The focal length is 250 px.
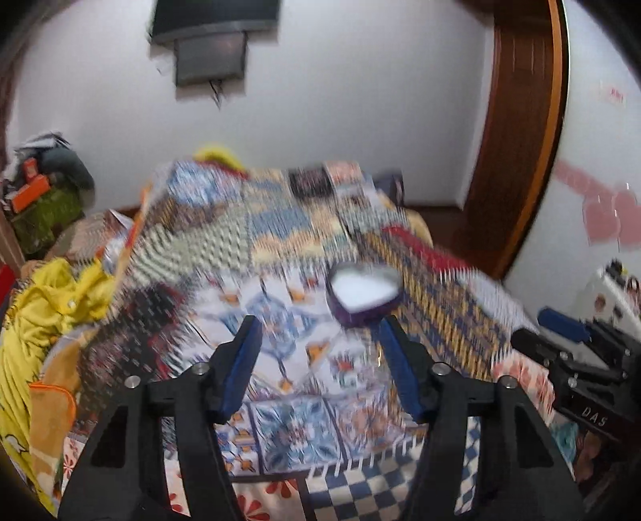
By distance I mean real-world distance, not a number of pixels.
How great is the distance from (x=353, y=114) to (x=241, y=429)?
1622mm

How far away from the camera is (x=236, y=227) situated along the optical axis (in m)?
0.423

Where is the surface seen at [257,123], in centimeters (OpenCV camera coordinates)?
(-37.6, -78.5, 124.8)

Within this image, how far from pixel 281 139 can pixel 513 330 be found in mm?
1453

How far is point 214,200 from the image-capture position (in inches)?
23.38

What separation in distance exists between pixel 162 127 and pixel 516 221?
2.468 meters

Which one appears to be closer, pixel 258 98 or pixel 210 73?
pixel 210 73

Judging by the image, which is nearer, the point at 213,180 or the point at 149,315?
the point at 149,315

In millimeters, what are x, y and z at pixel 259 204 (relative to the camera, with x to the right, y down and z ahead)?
(-155, -134, 590)

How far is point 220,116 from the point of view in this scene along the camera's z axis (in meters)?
1.154

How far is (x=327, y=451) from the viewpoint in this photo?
145 millimetres

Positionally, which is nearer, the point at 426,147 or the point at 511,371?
the point at 511,371

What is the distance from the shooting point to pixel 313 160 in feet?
4.896

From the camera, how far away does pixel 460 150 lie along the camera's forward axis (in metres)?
1.734

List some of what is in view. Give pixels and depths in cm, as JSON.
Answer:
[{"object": "purple heart-shaped box", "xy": [362, 292], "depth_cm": 29.7}, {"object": "patchwork bedspread", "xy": [280, 256], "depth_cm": 37.6}]

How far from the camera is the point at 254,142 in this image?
1.314 m

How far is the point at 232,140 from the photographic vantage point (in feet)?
4.154

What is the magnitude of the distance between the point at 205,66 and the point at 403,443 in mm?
1534
